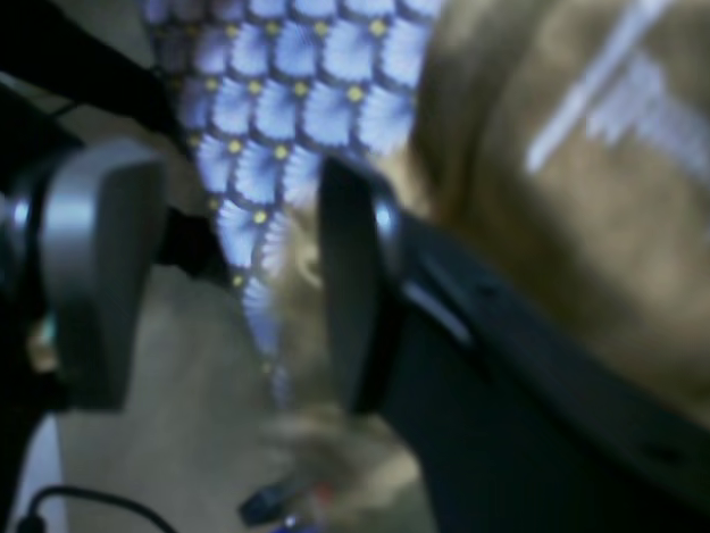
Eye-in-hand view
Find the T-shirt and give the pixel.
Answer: x=643, y=169
